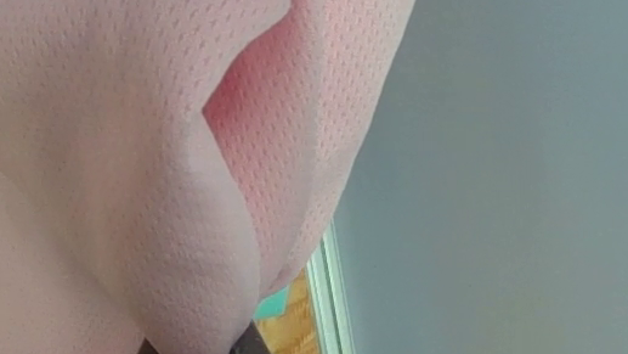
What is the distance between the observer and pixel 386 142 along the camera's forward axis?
52.9cm

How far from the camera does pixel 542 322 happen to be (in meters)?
0.481

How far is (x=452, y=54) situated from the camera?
1.604ft

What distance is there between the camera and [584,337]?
0.465 m

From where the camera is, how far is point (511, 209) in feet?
1.578

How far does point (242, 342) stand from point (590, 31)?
371 millimetres

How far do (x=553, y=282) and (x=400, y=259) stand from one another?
0.344ft

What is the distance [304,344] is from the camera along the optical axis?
505mm

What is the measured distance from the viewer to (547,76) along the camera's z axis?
454mm

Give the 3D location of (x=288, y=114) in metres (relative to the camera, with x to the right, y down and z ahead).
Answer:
(-0.004, -0.009, 0.111)

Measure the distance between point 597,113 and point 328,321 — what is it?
0.724 ft

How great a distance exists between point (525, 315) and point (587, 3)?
18.3 centimetres

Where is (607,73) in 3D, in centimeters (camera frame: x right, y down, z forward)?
(15.1, -5.3, 43.3)

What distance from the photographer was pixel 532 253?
478mm

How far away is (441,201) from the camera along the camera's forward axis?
51.1cm

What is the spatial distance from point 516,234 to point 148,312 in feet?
1.312

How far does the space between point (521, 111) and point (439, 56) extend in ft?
0.204

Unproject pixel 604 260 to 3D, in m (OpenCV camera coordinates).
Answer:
(0.157, 0.047, 0.450)
